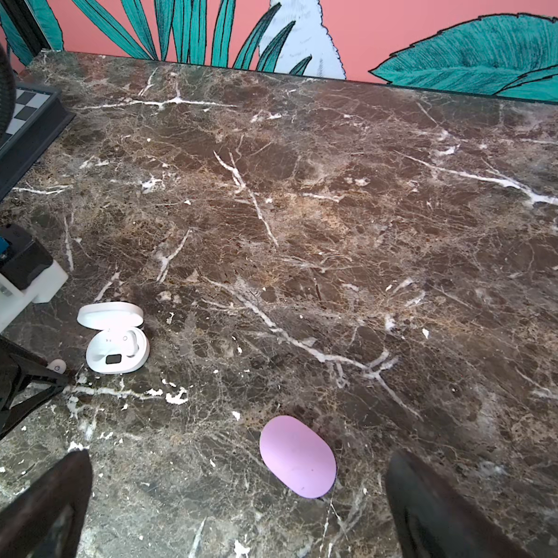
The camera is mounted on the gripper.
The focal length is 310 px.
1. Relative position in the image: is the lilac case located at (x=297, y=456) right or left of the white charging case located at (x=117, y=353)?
right
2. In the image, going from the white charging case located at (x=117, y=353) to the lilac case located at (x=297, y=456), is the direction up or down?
down
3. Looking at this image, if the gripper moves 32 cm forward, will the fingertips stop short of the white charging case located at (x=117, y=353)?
no
